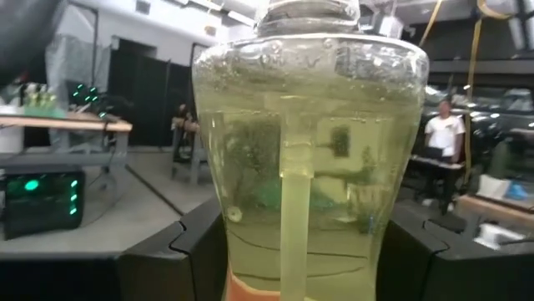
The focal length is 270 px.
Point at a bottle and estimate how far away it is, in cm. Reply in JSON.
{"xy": [301, 82], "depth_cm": 6.3}
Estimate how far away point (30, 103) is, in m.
2.23
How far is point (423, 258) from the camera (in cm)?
6.1
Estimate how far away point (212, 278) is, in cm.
7.6
